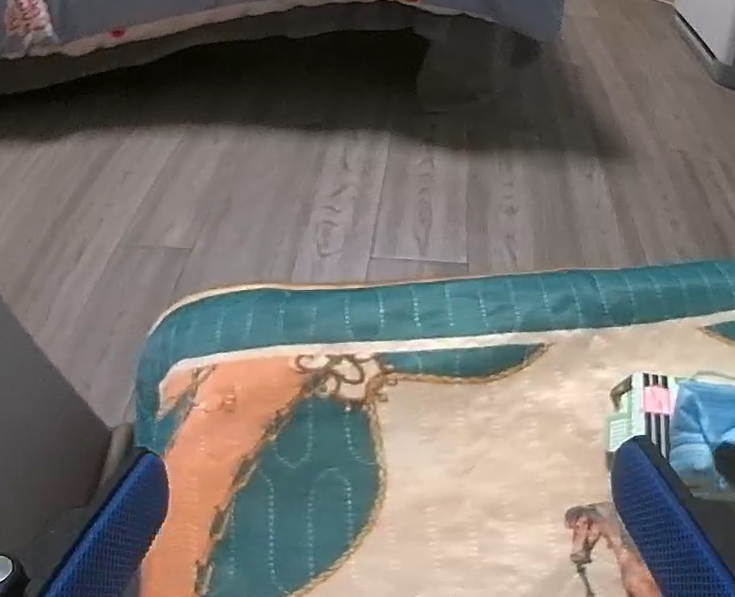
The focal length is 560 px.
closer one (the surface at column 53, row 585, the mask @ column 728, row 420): the surface at column 53, row 585
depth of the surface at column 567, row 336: 30 cm
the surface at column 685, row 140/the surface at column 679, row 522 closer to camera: the surface at column 679, row 522
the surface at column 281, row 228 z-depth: 72 cm
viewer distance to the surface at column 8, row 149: 93 cm
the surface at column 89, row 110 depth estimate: 98 cm
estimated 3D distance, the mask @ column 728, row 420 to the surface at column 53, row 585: 26 cm
